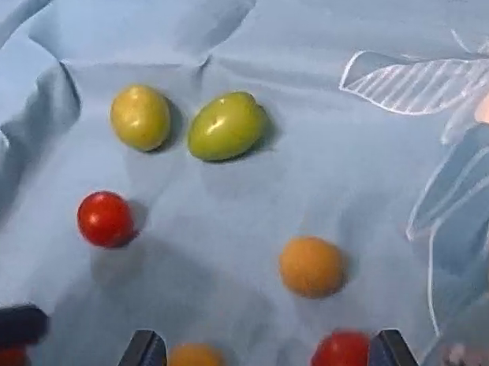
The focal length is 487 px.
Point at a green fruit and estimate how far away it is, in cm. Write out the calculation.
Pixel: (225, 125)
Edge pixels: (188, 150), (263, 107)
Size in pixels = √((263 − 188)² + (150 − 107)²) = 86 px
Physical size ≈ 4.6 cm
Depth = focal length × physical size / size in pixels = 487 × 4.6 / 86 = 26.0 cm
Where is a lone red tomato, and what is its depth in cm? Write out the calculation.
Pixel: (106, 218)
Edge pixels: (101, 191), (109, 249)
Size in pixels = √((109 − 101)² + (249 − 191)²) = 59 px
Physical size ≈ 2.9 cm
Depth = focal length × physical size / size in pixels = 487 × 2.9 / 59 = 23.9 cm
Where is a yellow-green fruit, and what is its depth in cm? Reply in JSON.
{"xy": [140, 116], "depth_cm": 26.5}
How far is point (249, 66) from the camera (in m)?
0.279
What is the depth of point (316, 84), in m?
0.271
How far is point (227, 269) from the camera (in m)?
0.227
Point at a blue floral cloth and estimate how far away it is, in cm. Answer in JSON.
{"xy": [348, 7], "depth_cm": 34.5}
